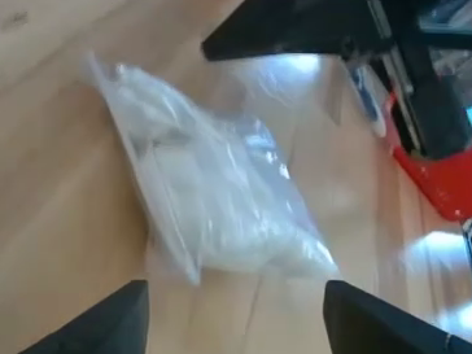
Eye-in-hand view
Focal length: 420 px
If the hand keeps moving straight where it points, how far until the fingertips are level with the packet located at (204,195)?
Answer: 50 millimetres
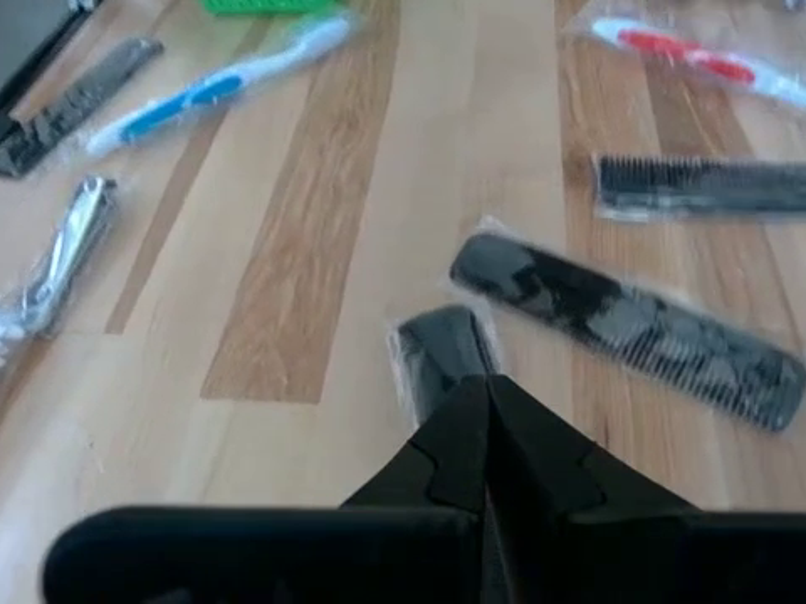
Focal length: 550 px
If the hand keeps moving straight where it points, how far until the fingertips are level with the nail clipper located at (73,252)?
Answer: 138 millimetres
